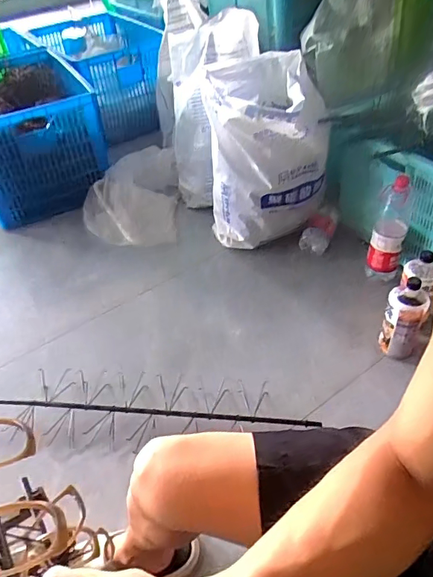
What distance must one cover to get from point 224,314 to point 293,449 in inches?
31.06

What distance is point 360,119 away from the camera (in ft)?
4.007

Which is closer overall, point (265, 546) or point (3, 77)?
point (265, 546)

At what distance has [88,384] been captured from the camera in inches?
39.52

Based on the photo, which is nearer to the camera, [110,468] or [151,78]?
[110,468]

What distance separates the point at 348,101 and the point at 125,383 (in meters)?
0.981

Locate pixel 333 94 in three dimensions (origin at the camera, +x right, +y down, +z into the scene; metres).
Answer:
(0.347, -0.574, 1.349)

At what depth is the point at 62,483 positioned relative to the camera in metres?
0.859

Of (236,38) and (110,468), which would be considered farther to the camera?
(236,38)

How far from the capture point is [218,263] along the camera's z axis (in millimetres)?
1265

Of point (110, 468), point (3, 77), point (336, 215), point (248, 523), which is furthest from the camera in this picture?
point (3, 77)

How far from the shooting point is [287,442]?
1.534 ft

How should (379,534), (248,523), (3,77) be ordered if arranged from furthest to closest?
(3,77), (248,523), (379,534)

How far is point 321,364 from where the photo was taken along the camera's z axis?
3.451 feet

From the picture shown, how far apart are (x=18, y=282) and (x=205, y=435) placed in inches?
38.98

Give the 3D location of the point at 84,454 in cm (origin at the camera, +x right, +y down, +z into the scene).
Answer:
(-25.9, 32.6, 89.5)

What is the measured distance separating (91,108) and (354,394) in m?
1.241

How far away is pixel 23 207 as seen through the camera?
5.090 ft

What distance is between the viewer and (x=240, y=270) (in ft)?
4.179

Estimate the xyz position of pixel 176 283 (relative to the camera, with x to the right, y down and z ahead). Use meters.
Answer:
(-0.107, -0.014, 1.240)

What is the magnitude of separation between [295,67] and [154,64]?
1.037m

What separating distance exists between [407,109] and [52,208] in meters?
1.174

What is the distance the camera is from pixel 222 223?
131.3 cm
